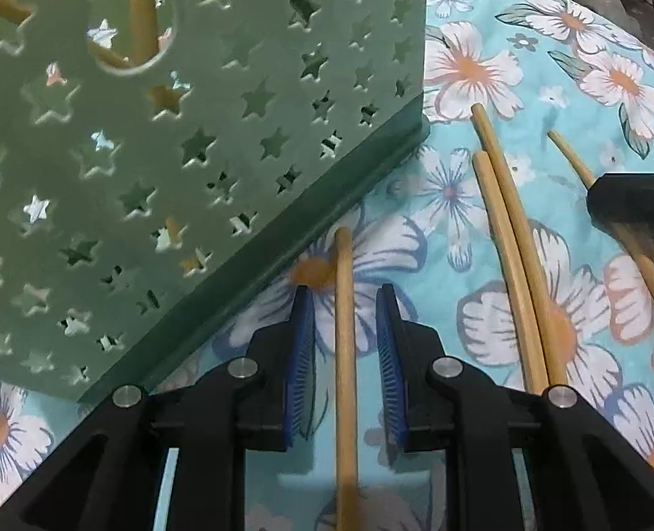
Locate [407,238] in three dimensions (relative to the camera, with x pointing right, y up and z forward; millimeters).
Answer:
(28, 9, 129)

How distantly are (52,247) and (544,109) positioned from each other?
0.632 feet

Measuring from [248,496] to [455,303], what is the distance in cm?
9.1

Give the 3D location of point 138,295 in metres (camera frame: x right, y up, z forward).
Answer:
(-0.052, -0.010, 0.097)

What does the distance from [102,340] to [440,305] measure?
105mm

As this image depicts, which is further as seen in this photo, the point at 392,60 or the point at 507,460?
the point at 392,60

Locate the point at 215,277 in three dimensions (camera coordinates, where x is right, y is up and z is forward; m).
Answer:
(-0.035, -0.005, 0.116)

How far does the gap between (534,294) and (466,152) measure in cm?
6.4

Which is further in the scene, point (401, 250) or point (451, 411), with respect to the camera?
point (401, 250)

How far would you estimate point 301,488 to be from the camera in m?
0.10

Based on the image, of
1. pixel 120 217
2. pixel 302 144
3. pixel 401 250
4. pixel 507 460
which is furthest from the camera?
pixel 401 250

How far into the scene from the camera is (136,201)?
0.254 feet

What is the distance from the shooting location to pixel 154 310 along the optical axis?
0.347ft

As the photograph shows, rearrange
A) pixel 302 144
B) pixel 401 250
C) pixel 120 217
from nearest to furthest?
pixel 120 217 → pixel 302 144 → pixel 401 250

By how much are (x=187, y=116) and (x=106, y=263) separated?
41 millimetres

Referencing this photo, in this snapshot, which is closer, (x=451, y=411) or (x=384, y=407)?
(x=451, y=411)

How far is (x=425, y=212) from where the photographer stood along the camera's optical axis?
0.13m

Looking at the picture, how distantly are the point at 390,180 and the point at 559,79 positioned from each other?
114mm

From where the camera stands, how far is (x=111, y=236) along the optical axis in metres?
0.08

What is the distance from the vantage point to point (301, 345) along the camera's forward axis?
0.10 meters

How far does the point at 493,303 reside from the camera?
0.12 metres

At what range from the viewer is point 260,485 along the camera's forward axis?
10.3 centimetres

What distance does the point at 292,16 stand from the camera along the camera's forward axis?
2.83 inches
